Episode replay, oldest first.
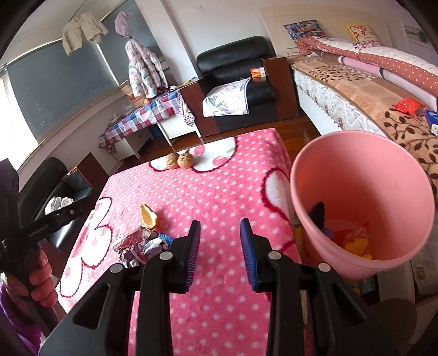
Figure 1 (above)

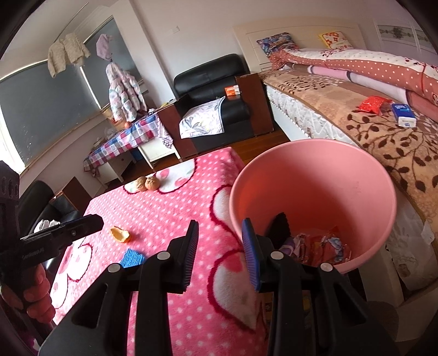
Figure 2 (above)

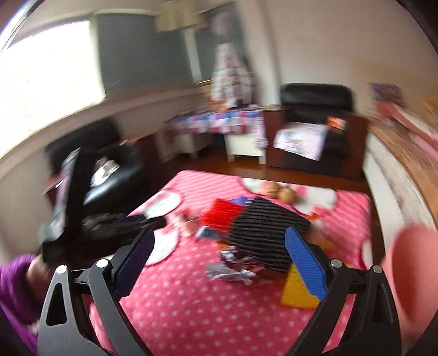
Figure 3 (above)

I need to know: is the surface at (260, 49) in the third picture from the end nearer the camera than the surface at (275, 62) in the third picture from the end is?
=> Nope.
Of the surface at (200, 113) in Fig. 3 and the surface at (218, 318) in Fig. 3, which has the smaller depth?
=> surface at (218, 318) in Fig. 3
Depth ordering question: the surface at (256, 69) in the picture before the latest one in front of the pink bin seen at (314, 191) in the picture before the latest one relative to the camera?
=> Nope.
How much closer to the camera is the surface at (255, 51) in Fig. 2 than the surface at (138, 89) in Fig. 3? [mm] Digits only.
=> 221
